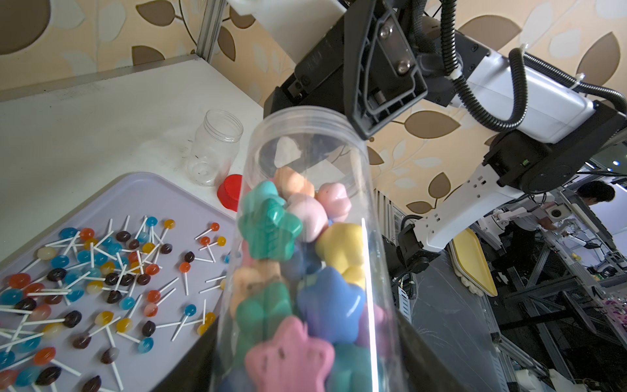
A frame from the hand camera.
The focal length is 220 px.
Where should a highlight box go to cover the lilac tray located at <142, 195>, left or right?
left
If the jar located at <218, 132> were pushed to the left in the image, would it end up nearer the photo's centre?
no
